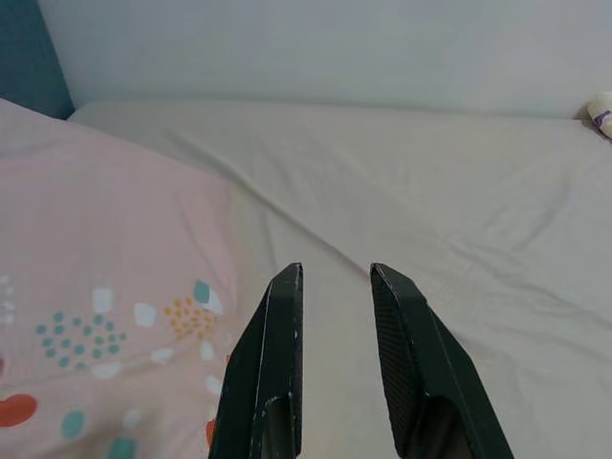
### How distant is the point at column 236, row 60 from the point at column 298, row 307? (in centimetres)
84.5 centimetres.

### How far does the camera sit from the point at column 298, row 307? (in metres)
0.087 metres.

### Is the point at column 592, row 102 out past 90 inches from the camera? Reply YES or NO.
NO.

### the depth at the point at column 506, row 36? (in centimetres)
86.2 centimetres.

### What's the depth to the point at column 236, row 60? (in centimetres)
82.9 centimetres.

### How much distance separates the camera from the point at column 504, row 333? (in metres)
0.503 metres.

